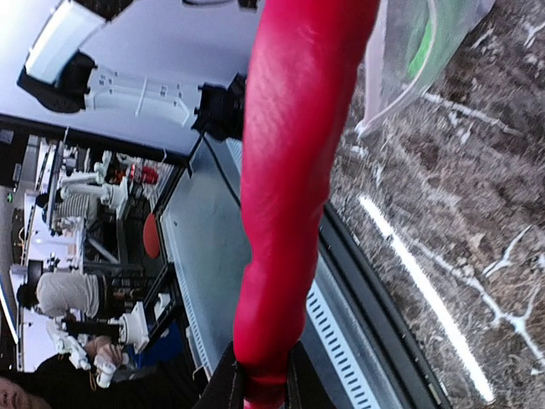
Of the pair the surface at (496, 314) and the surface at (479, 25), the one farther out is the surface at (479, 25).
Of the pair the surface at (396, 232) and the surface at (494, 190), the one farther out is the surface at (396, 232).
Of the pair the surface at (490, 316) and the surface at (81, 89), the one farther out is the surface at (81, 89).
The surface at (500, 115) lies at roughly 24.0 centimetres from the camera.
The surface at (479, 25) and the surface at (81, 89) are 56.7 centimetres apart.
